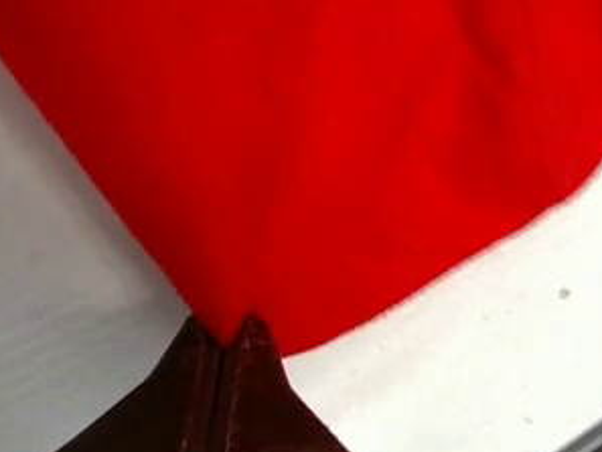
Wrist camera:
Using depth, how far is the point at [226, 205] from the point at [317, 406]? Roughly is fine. ~65 millimetres
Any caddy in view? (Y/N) N
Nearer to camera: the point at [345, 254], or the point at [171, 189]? the point at [171, 189]
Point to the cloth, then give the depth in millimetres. [355, 15], 138 millimetres
